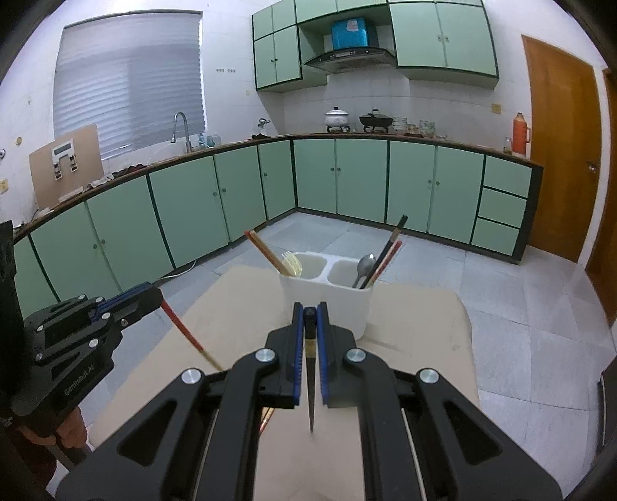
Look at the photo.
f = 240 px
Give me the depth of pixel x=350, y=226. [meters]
2.006 m from the camera.
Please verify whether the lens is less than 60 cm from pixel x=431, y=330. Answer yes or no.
yes
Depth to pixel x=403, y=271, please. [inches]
Roughly 54.7 in.
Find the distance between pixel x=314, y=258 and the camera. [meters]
It's roughly 0.404 m from the lens.
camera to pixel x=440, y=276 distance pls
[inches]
I'd say 51.7 in.
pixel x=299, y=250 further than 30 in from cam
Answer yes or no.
yes
